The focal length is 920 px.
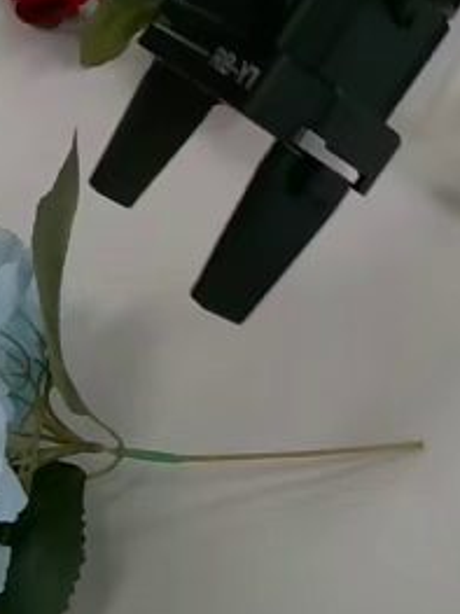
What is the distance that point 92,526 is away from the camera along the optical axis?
40.8 centimetres

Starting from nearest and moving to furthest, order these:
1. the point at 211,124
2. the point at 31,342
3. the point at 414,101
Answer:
the point at 31,342 → the point at 211,124 → the point at 414,101

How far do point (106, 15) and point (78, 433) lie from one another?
309 mm

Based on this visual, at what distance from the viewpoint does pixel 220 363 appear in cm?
48.6

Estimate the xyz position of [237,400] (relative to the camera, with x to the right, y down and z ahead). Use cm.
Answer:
(0.3, 4.7, 47.5)

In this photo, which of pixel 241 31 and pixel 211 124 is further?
pixel 211 124

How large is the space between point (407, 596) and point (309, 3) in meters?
0.282

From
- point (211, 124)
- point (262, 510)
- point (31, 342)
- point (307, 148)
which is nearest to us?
point (307, 148)

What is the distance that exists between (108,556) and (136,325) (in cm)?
12.6

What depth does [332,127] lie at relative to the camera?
28.6 centimetres

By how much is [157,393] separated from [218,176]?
172 mm

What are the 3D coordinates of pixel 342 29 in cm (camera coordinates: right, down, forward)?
(3.7, -9.1, 29.3)

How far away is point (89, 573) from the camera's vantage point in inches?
15.59

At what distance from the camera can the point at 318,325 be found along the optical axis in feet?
1.725

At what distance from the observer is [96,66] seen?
1.992 feet

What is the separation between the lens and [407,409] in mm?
509

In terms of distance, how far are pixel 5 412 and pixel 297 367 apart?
0.699ft

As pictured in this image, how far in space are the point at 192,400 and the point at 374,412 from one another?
10.2 cm

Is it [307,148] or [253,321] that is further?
[253,321]

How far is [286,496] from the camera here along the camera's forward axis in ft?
1.478

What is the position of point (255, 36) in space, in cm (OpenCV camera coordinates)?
(0.9, -9.0, 29.6)

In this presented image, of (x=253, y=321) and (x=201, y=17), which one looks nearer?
(x=201, y=17)

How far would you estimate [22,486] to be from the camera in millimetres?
363
